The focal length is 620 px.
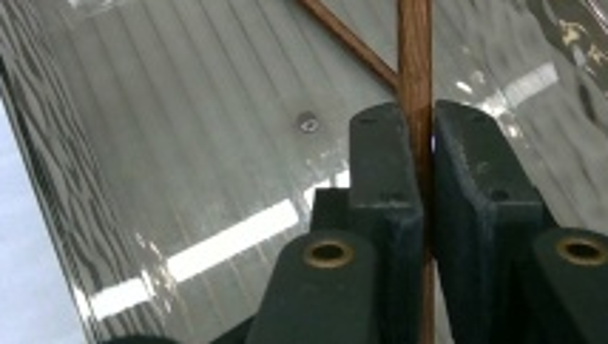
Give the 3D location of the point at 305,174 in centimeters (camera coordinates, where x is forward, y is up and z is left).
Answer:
(22.6, -0.1, -0.1)

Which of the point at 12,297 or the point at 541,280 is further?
the point at 12,297

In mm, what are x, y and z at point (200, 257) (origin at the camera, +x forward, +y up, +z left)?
(218, -28, 34)

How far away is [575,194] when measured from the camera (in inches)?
8.58

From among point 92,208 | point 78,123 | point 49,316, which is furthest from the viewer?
point 78,123

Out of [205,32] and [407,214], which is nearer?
[407,214]

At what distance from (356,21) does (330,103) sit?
38 mm

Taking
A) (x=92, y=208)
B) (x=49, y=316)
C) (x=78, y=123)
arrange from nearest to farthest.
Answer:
(x=92, y=208) → (x=49, y=316) → (x=78, y=123)

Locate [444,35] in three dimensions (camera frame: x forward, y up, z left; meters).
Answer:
(0.244, 0.056, -0.058)

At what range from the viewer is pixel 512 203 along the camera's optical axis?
2.85 inches

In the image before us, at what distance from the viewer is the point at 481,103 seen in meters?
0.235

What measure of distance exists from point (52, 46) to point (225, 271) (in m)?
0.111

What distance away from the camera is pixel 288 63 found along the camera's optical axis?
24.0cm

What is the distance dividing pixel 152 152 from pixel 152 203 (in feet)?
0.062

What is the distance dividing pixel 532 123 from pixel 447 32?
52mm

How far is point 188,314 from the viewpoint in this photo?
0.213m

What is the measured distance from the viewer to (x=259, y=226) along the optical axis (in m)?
0.221

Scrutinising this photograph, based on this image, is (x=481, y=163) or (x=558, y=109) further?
(x=558, y=109)

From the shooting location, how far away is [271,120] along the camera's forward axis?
0.764 ft

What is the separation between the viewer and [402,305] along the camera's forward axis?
7.6cm

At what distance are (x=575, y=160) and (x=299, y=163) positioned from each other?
0.098m

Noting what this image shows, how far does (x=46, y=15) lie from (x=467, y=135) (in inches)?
8.18

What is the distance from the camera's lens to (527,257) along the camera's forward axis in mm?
70
